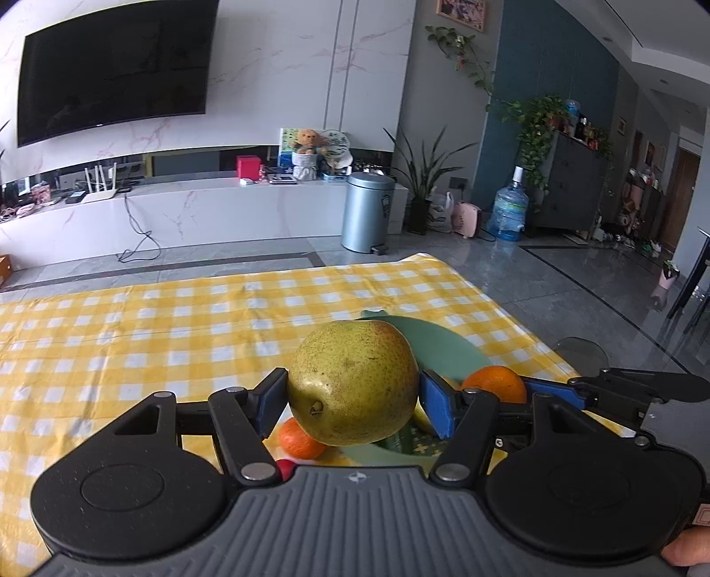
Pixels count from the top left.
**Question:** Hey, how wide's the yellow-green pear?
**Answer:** 5.3 cm.

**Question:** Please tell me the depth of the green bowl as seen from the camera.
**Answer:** 38.6 cm.

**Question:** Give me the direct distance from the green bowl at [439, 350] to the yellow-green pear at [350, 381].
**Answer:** 28.8 cm.

